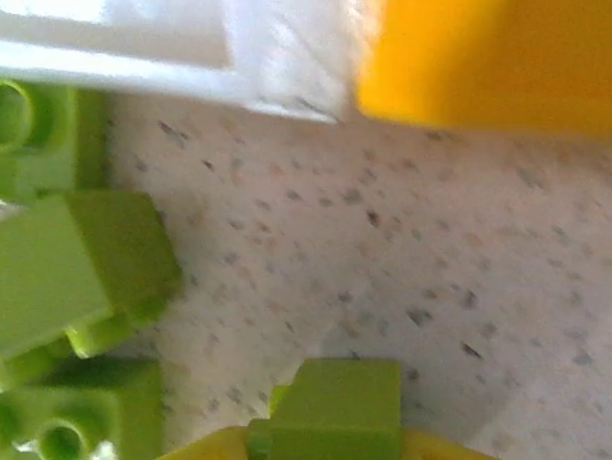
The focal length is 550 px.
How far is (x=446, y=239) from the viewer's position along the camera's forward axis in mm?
104

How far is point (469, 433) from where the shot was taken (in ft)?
0.35

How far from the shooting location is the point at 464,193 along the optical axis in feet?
0.34

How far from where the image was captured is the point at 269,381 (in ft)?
0.36

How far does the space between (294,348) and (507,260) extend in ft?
0.15

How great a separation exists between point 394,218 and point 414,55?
1.78 inches

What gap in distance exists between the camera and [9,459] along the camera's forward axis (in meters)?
0.09

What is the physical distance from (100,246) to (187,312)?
3.2 centimetres

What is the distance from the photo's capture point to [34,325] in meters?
0.08

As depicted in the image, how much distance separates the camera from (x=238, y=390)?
111mm

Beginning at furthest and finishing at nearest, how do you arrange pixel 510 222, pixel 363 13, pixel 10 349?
pixel 510 222 > pixel 10 349 > pixel 363 13

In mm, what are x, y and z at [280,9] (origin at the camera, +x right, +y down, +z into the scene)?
(-3, -25, 63)

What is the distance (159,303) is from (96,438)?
0.03 metres

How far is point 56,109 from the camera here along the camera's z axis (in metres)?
0.10

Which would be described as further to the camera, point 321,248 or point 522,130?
point 321,248

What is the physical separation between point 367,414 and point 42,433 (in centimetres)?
5.5

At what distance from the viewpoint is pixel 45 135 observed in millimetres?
101

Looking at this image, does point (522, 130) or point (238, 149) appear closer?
point (522, 130)

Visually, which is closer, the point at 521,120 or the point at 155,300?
the point at 521,120

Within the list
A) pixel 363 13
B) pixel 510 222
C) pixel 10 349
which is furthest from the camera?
pixel 510 222

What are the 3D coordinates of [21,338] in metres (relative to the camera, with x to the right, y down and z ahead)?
(-0.042, 0.016, 0.082)

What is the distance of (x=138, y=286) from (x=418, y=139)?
5.7 centimetres

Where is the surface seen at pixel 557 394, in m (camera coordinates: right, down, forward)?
(0.049, 0.032, 0.103)
